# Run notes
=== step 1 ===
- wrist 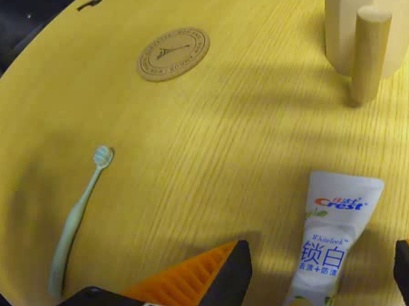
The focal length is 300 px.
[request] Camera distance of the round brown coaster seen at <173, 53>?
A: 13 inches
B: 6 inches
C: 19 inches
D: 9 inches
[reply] A
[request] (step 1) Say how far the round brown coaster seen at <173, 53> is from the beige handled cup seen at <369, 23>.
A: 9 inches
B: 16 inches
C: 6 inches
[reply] A
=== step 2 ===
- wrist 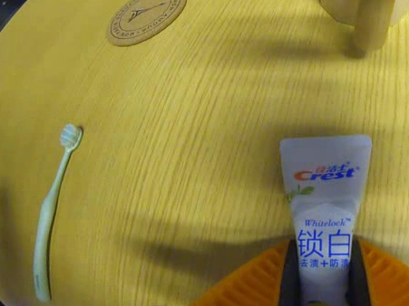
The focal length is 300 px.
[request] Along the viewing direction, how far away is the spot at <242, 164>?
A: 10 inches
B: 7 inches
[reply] B
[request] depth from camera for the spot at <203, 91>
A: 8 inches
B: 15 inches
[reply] A
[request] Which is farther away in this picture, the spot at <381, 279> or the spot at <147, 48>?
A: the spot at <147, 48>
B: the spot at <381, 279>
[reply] A
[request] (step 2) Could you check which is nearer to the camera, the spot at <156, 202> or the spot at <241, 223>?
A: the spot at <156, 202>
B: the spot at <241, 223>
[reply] B
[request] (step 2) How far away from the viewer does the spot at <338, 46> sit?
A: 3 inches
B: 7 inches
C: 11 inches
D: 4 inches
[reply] B
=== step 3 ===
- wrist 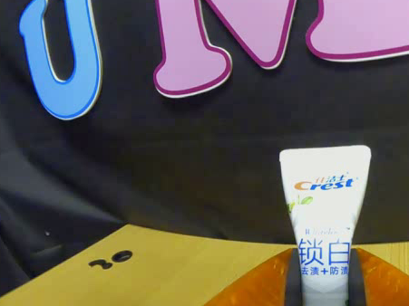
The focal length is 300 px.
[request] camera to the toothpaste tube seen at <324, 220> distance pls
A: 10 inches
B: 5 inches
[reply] B
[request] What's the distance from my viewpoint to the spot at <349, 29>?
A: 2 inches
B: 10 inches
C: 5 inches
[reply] B
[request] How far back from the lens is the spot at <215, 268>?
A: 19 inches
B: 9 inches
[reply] A
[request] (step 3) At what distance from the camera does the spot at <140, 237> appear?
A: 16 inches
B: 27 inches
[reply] B
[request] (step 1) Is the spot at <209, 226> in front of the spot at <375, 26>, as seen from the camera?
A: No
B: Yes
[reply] A
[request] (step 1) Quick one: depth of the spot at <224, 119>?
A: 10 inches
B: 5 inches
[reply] A
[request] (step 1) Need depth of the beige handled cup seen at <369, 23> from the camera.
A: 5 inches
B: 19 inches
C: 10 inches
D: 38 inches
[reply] A
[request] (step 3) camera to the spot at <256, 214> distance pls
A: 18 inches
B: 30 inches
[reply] A
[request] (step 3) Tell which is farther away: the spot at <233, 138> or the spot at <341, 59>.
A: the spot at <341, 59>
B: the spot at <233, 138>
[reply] B
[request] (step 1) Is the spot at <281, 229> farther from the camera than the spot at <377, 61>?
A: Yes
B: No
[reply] A
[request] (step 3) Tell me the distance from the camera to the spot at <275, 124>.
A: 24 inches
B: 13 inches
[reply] B
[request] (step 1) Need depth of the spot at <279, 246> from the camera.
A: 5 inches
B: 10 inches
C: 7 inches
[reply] C
